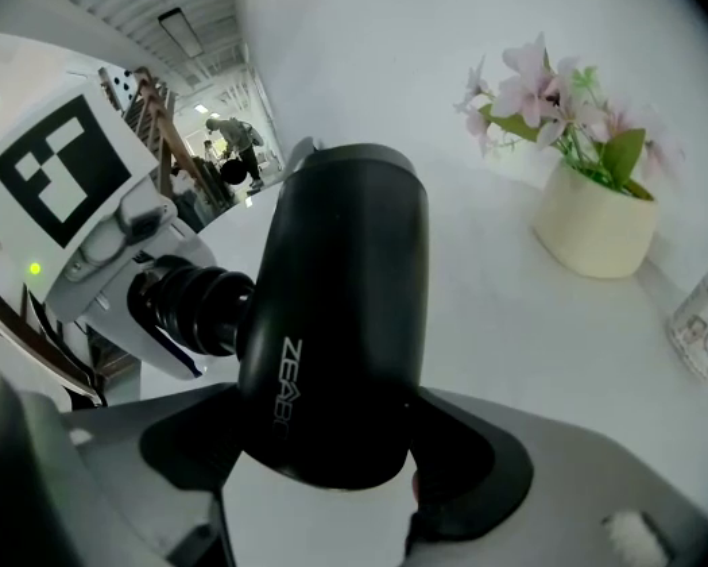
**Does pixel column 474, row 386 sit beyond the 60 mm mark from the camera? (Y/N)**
Y

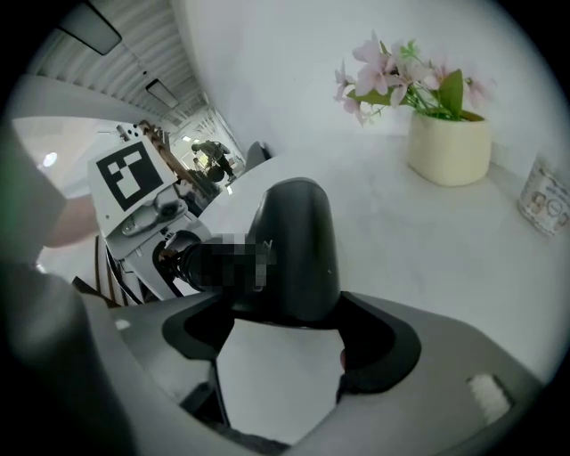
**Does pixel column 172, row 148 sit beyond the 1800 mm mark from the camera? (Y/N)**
Y

